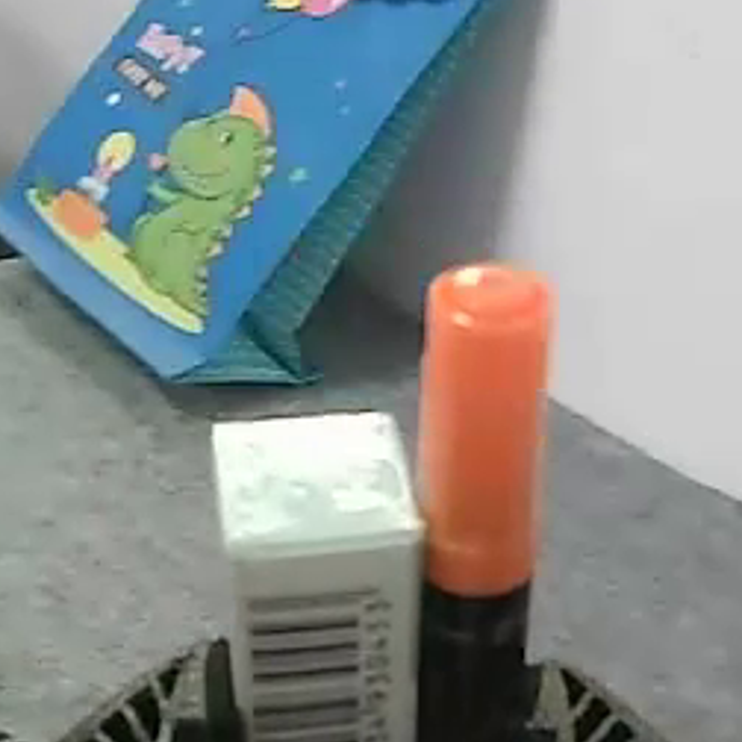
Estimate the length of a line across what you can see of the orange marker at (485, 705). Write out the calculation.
True size ≈ 1.0 cm
Opposite edges: (419, 702), (528, 708)
Apparent size = √((528 - 419)² + (708 - 702)²) = 109 px
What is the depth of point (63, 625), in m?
0.450
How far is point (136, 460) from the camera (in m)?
0.543
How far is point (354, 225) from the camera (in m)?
0.599
